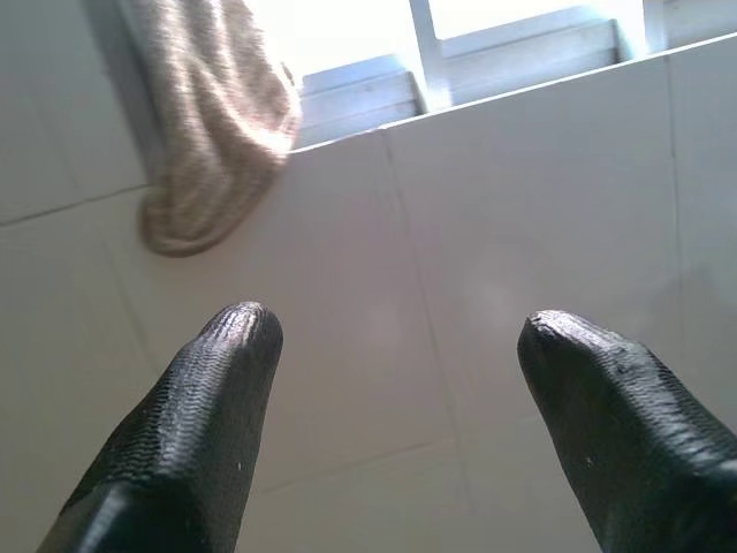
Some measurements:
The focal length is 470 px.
What depth would a depth sensor at the camera report for the surface at x=607, y=333 in inches? Answer in JSON. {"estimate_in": 3.3}
which is nearer, the surface at x=684, y=82 or the surface at x=471, y=495
Answer in JSON. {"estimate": "surface at x=684, y=82"}
The surface at x=668, y=433 is how far from the camera in inches? Answer in JSON. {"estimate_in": 2.4}
Quick sanity check: the surface at x=648, y=220 more than 8 inches out from the camera? Answer in JSON. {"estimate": true}
Find the distance between the surface at x=488, y=237 and the camera. Answer in inches. Answer in JSON. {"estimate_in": 13.4}
